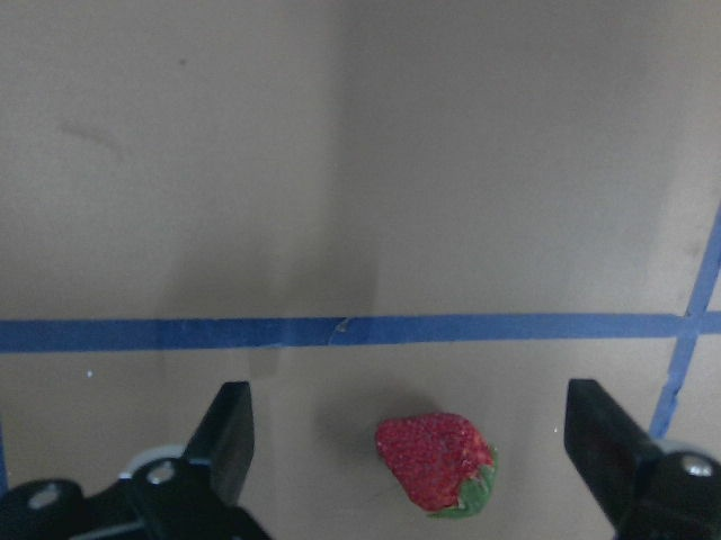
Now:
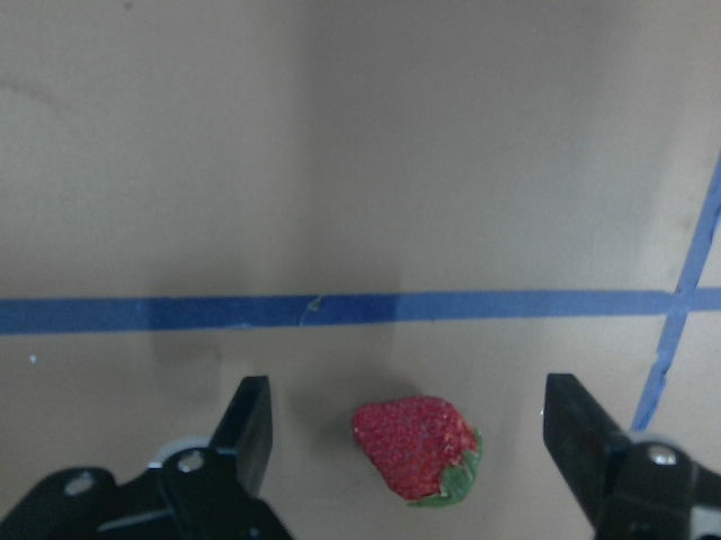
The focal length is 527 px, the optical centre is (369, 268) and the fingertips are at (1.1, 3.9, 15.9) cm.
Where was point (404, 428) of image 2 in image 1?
[424, 443]
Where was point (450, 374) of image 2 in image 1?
[468, 391]
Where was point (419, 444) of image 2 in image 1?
[438, 459]
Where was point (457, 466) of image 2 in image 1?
[475, 480]
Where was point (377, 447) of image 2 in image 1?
[399, 460]
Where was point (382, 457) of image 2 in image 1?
[403, 470]
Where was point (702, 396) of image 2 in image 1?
[714, 415]
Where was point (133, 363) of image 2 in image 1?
[175, 379]
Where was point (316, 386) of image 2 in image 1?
[341, 401]
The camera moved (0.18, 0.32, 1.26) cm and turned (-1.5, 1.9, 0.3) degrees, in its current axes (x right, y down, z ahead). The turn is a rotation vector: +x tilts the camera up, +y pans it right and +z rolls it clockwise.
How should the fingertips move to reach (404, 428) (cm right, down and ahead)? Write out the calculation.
Same point in image 1: (424, 443)
Lens distortion: small
Corrected for the turn = (424, 443) rotated by (1.5, -1.9, -0.3) degrees = (407, 427)
Parallax in x = 407 - 404 = 3 px, too small to triangulate
Depth by eye ≈ 15.7 cm
Right of the camera = (x - centre x) * depth / focal length = (404 - 369) * 15.7 / 527 = 1.0 cm
Down from the camera = (y - centre y) * depth / focal length = (428 - 268) * 15.7 / 527 = 4.8 cm
Offset = (right, down, depth) - fingertips = (1.0, 4.8, 15.7) - (1.1, 3.9, 15.9) = (-0.1, 0.9, -0.2) cm
Between the fingers? yes
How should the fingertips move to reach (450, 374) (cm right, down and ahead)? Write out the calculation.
Same point in image 1: (468, 391)
Lens distortion: small
Corrected for the turn = (468, 391) rotated by (1.5, -1.9, -0.3) degrees = (450, 375)
Parallax in y = 375 - 374 = 1 px, too small to triangulate
Depth by eye ≈ 17.5 cm
Right of the camera = (x - centre x) * depth / focal length = (450 - 369) * 17.5 / 527 = 2.7 cm
Down from the camera = (y - centre y) * depth / focal length = (374 - 268) * 17.5 / 527 = 3.5 cm
Offset = (right, down, depth) - fingertips = (2.7, 3.5, 17.5) - (1.1, 3.9, 15.9) = (1.6, -0.4, 1.6) cm
Between the fingers? no
